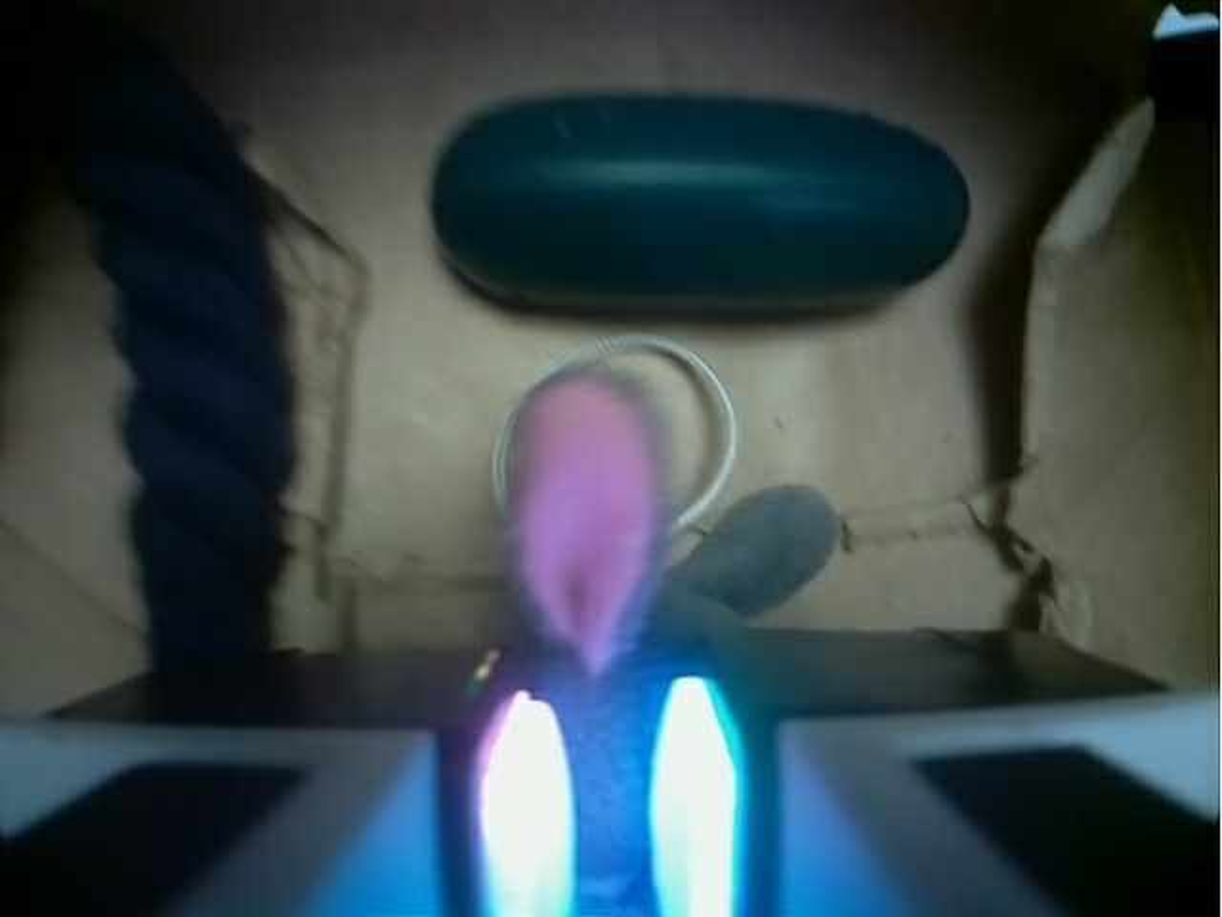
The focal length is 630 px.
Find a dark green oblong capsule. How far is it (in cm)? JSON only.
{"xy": [697, 201], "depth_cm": 7.3}
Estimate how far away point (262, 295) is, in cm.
7.1
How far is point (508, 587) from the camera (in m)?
0.09
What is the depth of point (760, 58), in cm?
9.1
